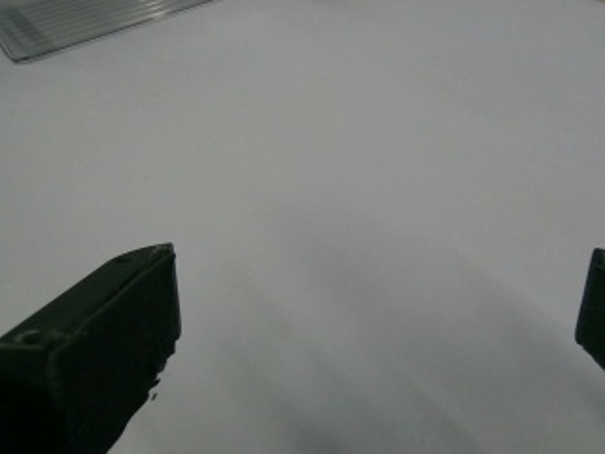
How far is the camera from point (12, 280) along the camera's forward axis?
177 mm

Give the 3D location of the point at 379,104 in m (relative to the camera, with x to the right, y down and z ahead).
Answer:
(0.045, -0.070, 0.234)

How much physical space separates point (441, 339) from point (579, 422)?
1.84 inches

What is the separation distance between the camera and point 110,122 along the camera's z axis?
24.6 centimetres

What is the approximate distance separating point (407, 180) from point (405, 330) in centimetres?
7.7

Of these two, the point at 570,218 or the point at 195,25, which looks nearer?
the point at 570,218

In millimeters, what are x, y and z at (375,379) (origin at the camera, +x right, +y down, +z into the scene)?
(24, 50, 134)

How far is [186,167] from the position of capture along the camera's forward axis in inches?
8.42

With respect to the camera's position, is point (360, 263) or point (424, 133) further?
point (424, 133)

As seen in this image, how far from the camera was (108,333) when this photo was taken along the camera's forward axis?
68 mm

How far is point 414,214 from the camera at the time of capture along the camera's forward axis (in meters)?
0.179

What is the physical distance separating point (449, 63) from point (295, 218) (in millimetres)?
159

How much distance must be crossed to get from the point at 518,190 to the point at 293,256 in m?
0.108

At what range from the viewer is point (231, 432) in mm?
129

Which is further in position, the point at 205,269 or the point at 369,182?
the point at 369,182

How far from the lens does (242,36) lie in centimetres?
30.3

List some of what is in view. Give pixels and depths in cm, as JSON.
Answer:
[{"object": "tray", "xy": [78, 23], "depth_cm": 32.8}]

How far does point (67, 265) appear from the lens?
0.588ft
